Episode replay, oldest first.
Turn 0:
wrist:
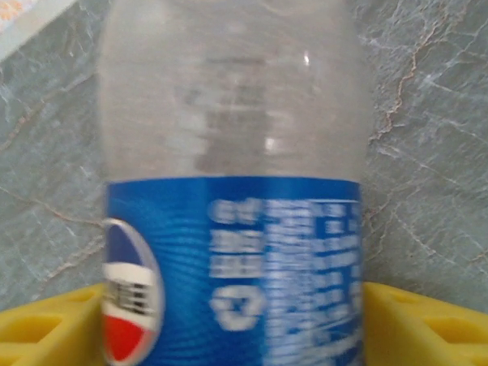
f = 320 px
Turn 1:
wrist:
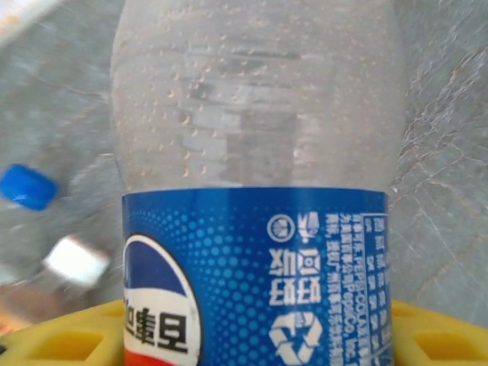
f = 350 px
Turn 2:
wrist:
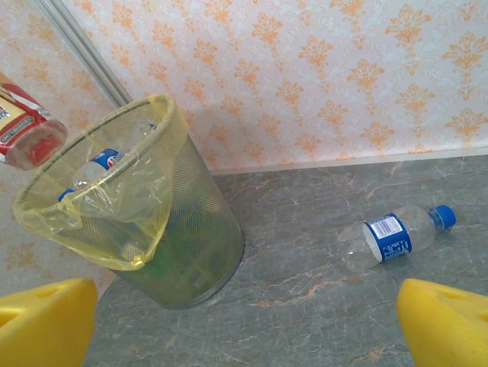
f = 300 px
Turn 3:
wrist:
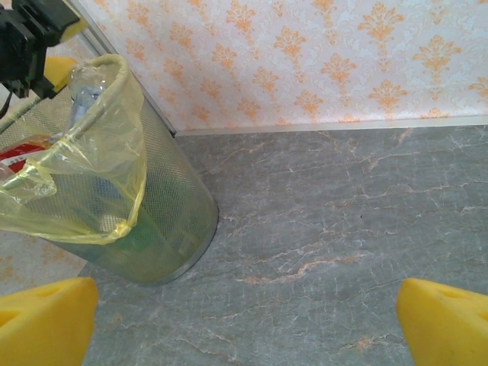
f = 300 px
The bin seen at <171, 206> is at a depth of 39.6 centimetres.
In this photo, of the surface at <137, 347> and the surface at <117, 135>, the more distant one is the surface at <137, 347>.
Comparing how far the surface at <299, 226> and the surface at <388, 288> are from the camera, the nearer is the surface at <388, 288>.
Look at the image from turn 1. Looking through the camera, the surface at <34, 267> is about 23.6 centimetres away.
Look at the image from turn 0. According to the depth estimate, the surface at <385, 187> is 9.8 centimetres from the camera.
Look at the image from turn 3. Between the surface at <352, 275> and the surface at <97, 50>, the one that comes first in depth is the surface at <352, 275>.
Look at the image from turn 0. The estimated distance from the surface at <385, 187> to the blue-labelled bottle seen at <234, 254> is 6.3 centimetres.
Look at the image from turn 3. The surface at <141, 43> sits 64.0 centimetres from the camera.
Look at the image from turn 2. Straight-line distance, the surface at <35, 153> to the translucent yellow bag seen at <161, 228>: 16.4 centimetres.
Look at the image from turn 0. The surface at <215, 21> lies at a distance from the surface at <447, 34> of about 7.7 centimetres.
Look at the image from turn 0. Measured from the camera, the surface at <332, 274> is 6.3 centimetres away.
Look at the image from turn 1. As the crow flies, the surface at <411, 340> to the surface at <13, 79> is 32.5 centimetres.
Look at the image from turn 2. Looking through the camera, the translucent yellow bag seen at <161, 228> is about 38.7 centimetres away.
